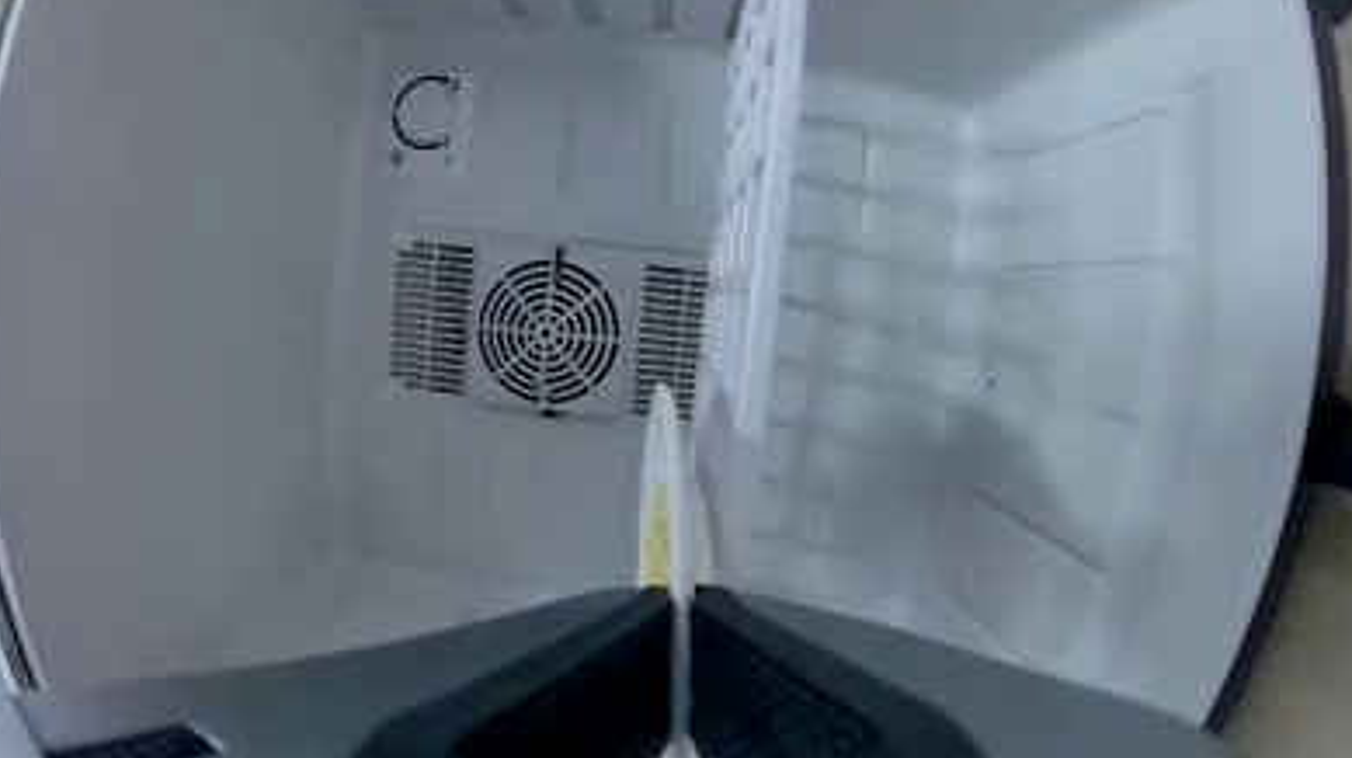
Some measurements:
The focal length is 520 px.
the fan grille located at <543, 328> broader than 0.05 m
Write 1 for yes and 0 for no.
1
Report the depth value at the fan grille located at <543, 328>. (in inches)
Somewhere near 11.1 in.
